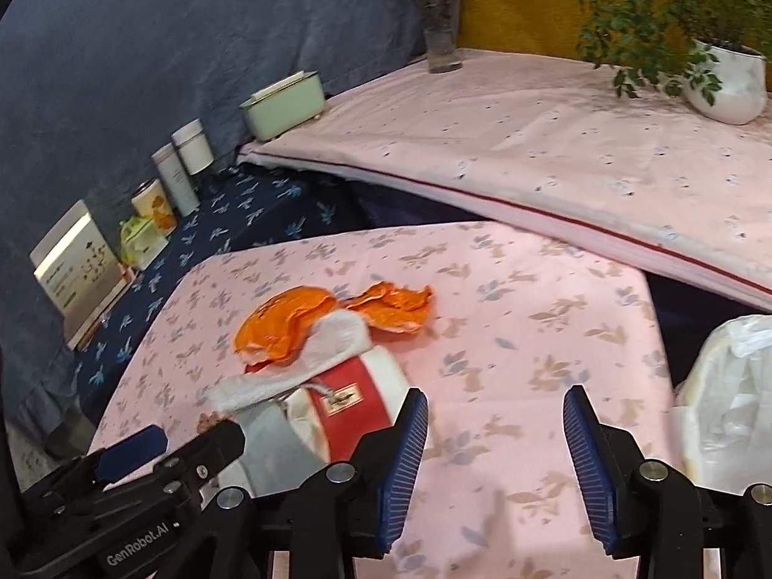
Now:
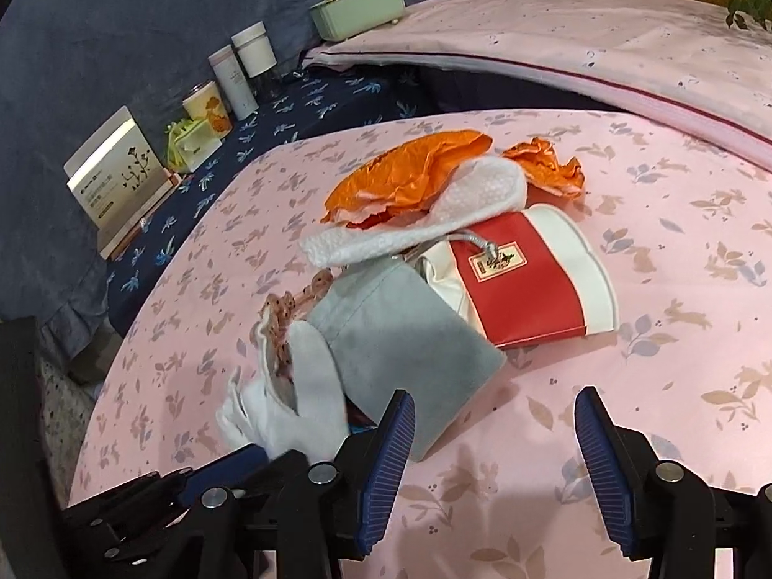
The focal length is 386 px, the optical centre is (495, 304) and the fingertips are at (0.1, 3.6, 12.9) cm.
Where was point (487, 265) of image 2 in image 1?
[334, 403]
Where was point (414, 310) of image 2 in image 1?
[281, 442]
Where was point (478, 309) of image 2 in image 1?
[327, 437]
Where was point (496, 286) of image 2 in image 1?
[340, 419]
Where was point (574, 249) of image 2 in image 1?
[395, 388]
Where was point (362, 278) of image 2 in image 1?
[251, 414]
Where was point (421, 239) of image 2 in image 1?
[284, 388]
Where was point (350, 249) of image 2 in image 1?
[237, 399]
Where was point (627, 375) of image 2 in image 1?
[446, 481]
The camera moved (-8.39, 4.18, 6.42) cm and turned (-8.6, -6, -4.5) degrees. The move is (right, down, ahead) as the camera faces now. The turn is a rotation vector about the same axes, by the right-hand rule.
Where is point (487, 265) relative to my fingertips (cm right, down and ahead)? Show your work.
Match in image 1: (334, 403)
Lens distortion: too large to triangulate
Depth by eye ≈ 19.5 cm
Right of the camera = (x - centre x) * depth / focal length = (487 - 495) * 19.5 / 386 = -0.4 cm
Down from the camera = (y - centre y) * depth / focal length = (265 - 304) * 19.5 / 386 = -2.0 cm
From the fingertips = (right, down, depth) - fingertips = (-0.4, -2.0, 19.5) - (0.1, 3.6, 12.9) = (-0.5, -5.6, 6.6) cm
Is that point where the fingertips would close? no
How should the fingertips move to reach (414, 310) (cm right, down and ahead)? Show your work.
Match in image 1: (281, 442)
Lens distortion: too large to triangulate
Depth by eye ≈ 16.9 cm
Right of the camera = (x - centre x) * depth / focal length = (414 - 495) * 16.9 / 386 = -3.5 cm
Down from the camera = (y - centre y) * depth / focal length = (310 - 304) * 16.9 / 386 = 0.3 cm
From the fingertips = (right, down, depth) - fingertips = (-3.5, 0.3, 16.9) - (0.1, 3.6, 12.9) = (-3.6, -3.3, 4.0) cm
Is that point where the fingertips would close? no
